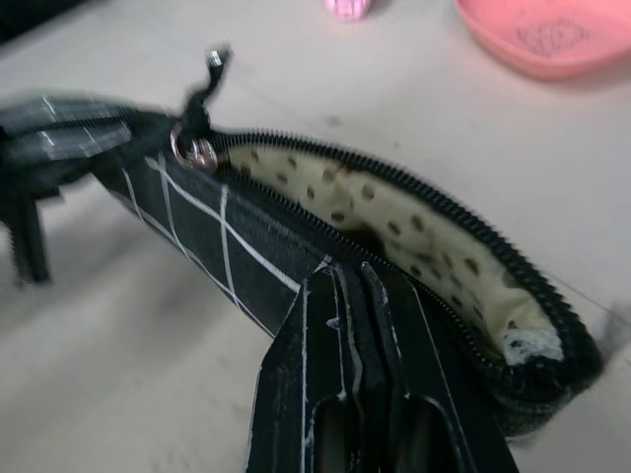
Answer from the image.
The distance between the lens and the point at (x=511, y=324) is 7.1 centimeters.
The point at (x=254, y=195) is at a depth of 11.5 centimeters.
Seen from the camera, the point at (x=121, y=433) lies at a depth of 19.6 centimeters.
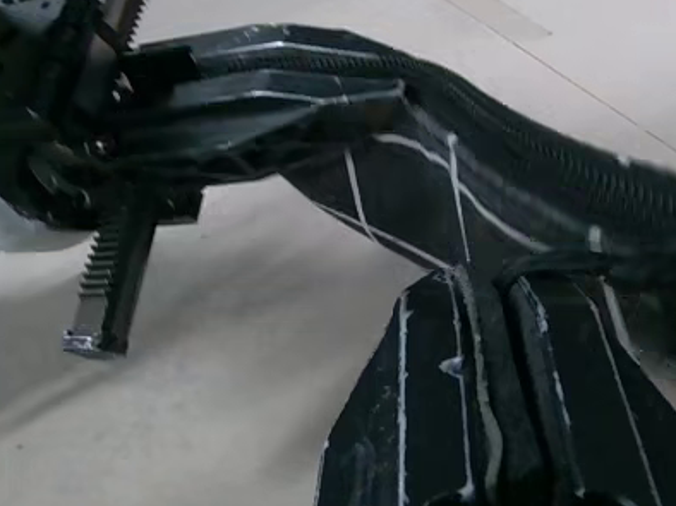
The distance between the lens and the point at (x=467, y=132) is 12.4 centimeters.
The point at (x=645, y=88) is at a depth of 28.4 centimeters.
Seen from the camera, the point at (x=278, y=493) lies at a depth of 20.5 centimeters.
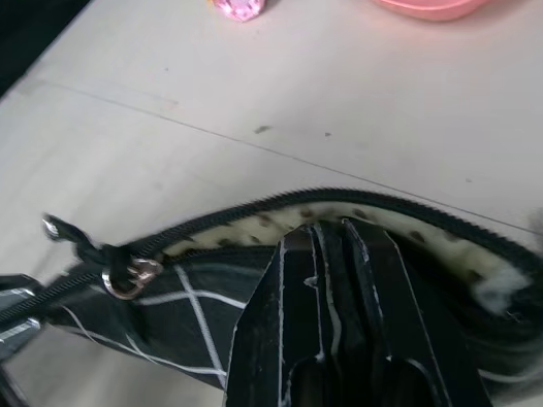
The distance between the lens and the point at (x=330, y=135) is 27.8 centimeters.
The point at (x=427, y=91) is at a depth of 25.9 centimeters.
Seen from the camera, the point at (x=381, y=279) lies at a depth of 6.9 centimeters.
